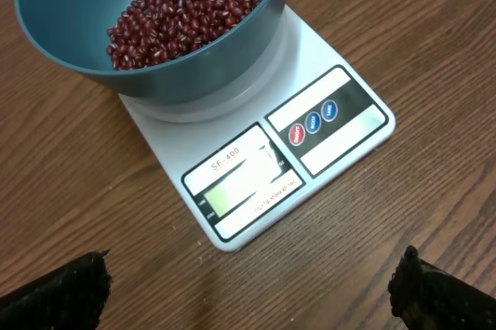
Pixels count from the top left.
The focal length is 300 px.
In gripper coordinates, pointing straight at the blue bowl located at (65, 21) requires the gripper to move up.
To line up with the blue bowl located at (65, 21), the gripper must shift left.
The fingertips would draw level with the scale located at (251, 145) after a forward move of 0.124 m.
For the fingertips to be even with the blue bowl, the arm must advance 0.148 m.
